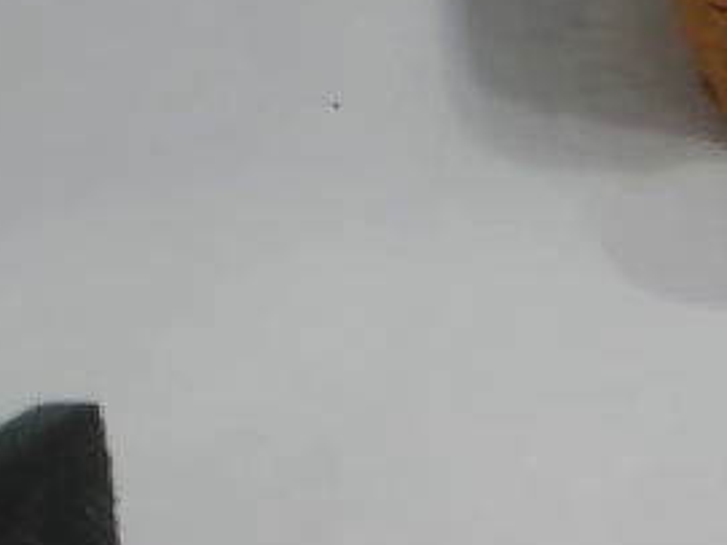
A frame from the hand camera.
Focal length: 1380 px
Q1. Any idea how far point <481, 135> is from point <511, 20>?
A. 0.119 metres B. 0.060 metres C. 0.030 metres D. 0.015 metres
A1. B

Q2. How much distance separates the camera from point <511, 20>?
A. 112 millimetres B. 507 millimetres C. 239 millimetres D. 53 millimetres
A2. B

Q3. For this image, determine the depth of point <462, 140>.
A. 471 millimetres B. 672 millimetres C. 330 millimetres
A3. A

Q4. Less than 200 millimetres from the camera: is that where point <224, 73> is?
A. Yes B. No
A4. B

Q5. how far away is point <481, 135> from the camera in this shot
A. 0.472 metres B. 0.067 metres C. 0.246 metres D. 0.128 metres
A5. A

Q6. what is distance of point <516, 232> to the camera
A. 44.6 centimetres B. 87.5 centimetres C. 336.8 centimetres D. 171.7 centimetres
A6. A

